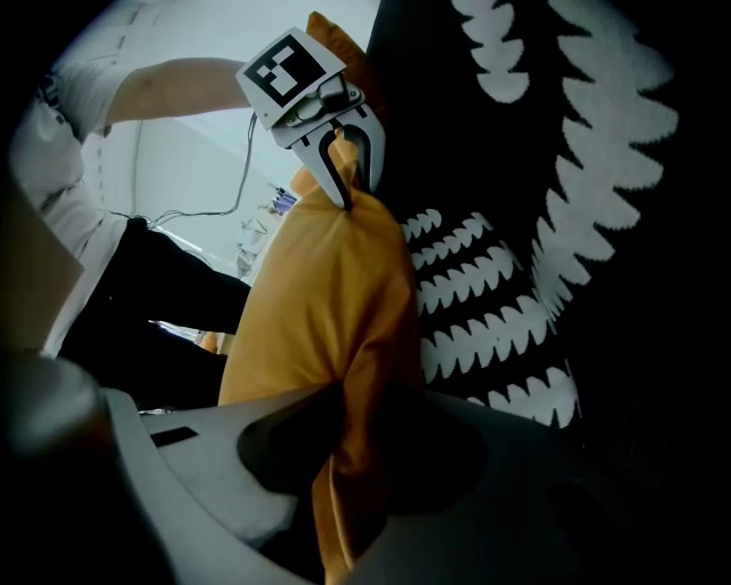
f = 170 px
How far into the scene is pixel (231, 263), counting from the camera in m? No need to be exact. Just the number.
2.2

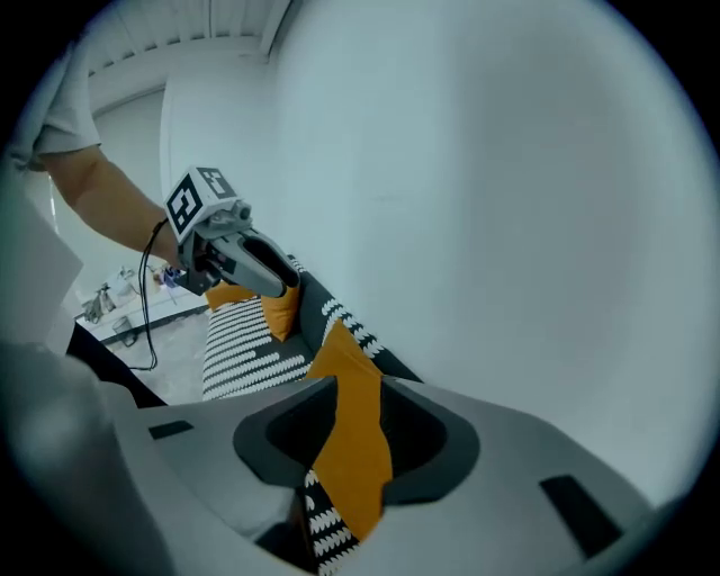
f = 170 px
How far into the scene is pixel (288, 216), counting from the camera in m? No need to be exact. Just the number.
1.0

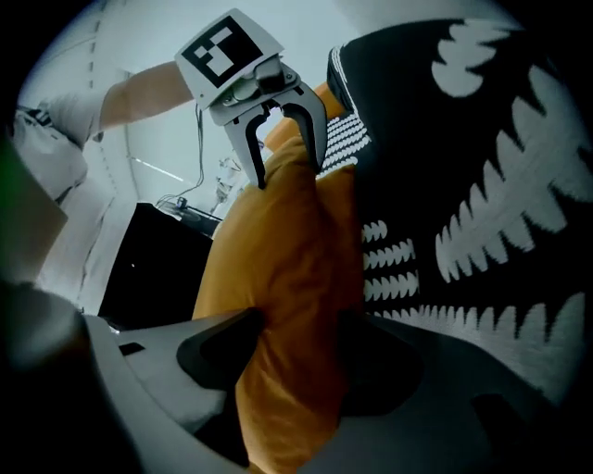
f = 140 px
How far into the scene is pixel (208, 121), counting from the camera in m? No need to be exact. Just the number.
1.3

